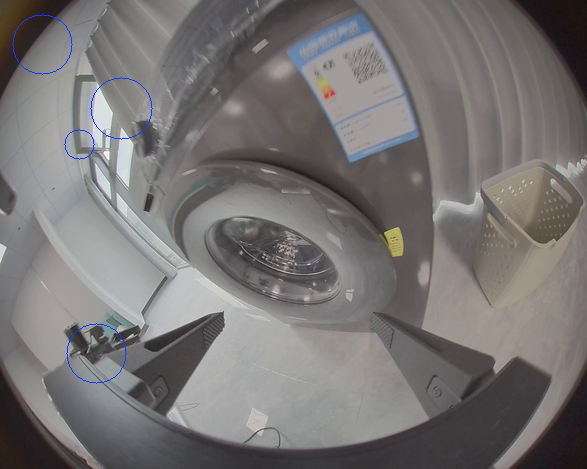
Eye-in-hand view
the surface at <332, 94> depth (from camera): 97 mm
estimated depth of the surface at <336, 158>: 137 mm
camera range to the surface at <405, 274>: 221 mm
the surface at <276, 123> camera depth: 127 mm
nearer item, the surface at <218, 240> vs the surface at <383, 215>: The surface at <383, 215>
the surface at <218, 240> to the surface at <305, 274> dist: 258 mm
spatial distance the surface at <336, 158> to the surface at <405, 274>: 215 mm
